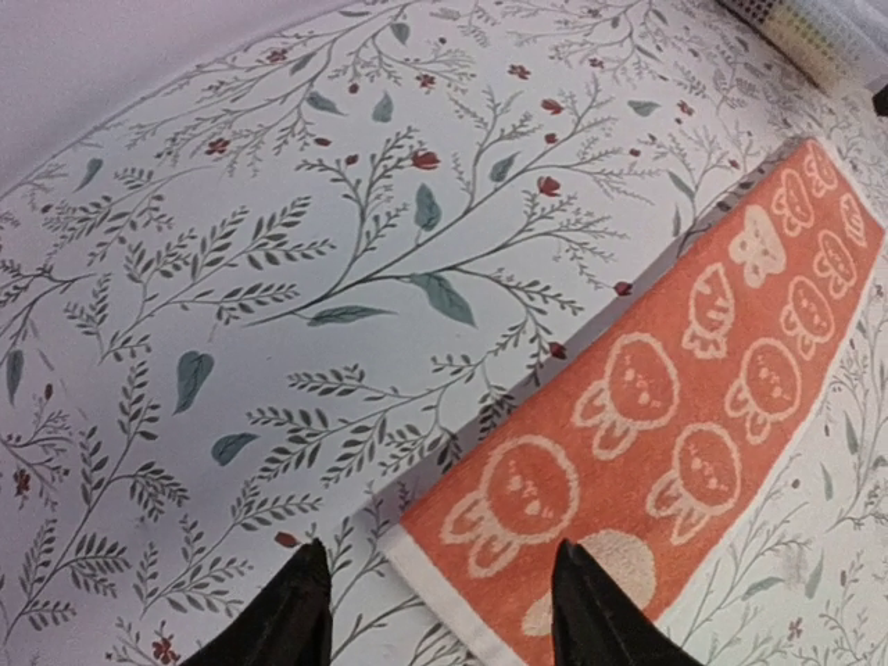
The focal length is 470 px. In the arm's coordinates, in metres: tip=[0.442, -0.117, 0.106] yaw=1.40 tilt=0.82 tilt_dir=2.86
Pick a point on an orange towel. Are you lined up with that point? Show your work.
Orange towel: at (643, 451)
Going straight down, the gripper lands at: (415, 536)
Offset right in the picture ~ 0.109 m
Offset up in the picture ~ 0.033 m
Picture right, in the arm's axes = (cos(yaw), sin(yaw)) = (cos(1.40), sin(1.40)) = (0.170, 0.985)
Picture up, in the arm's axes = (-sin(yaw), cos(yaw)) = (-0.985, 0.170)
Move = offset right * picture right + offset up * picture up = 0.109 * (0.170, 0.985) + 0.033 * (-0.985, 0.170) = (-0.014, 0.113) m
Goal = tip + move = (0.442, -0.117) + (-0.014, 0.113) = (0.428, -0.004) m
Length of the move = sqrt((-0.014)**2 + 0.113**2) = 0.114 m
Lined up (within 0.02 m)? 0.114 >= 0.02, so no
